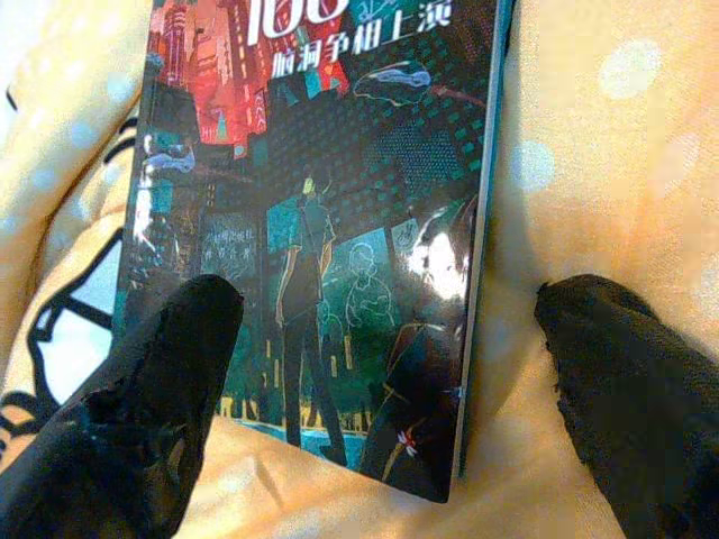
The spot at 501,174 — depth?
About 111 millimeters.
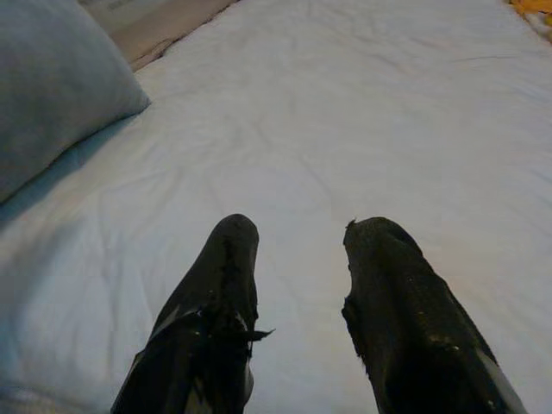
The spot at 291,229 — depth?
About 308 millimeters.
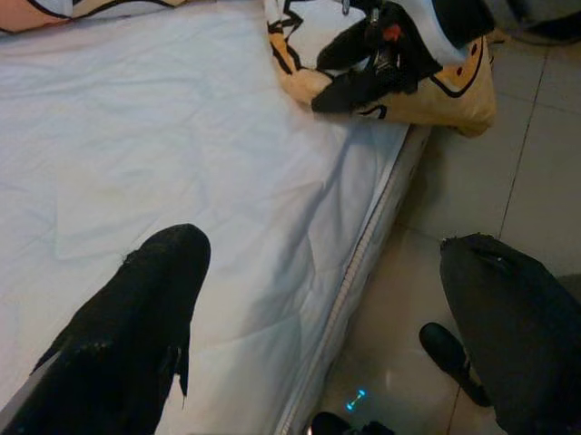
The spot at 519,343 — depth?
About 68 millimeters.
